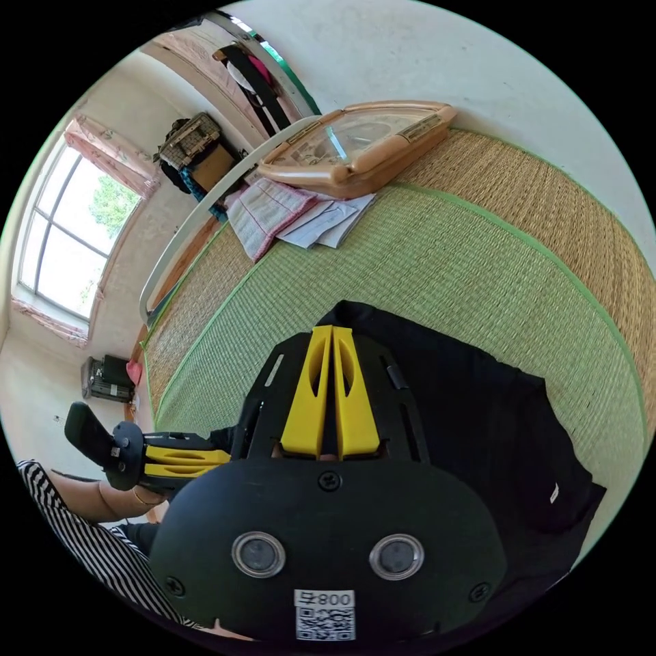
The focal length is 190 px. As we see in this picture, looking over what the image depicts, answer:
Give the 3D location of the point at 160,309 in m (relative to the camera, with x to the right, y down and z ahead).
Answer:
(-0.582, -0.081, 0.504)

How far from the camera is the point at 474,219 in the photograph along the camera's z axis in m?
0.177

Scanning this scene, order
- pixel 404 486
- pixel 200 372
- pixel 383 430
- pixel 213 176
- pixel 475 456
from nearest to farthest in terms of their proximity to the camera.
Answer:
pixel 404 486
pixel 383 430
pixel 475 456
pixel 200 372
pixel 213 176

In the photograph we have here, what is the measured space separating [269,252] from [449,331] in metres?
0.311

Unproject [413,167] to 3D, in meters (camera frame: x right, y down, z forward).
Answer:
(0.145, -0.289, 0.243)

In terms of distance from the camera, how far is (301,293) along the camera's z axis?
0.848 feet

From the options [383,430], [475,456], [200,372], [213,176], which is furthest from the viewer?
[213,176]

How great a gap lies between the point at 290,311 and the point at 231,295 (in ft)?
0.516

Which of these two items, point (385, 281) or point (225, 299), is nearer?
point (385, 281)

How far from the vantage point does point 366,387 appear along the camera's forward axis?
0.259ft

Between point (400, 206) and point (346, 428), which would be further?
point (400, 206)

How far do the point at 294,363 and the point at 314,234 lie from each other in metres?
0.244

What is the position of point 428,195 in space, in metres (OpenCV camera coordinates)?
(0.142, -0.199, 0.216)

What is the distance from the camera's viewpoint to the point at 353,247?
0.798ft

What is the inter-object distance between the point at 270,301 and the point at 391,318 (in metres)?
0.179

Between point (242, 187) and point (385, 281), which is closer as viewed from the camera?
point (385, 281)

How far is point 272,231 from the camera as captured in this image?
31.0 centimetres

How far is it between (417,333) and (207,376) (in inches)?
13.31

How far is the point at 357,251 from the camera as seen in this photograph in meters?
0.238

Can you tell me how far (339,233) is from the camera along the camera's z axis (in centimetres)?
25.1

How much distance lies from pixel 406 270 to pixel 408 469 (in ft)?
0.661

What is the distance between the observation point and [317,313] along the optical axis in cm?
23.6

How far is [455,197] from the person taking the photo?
0.196 meters
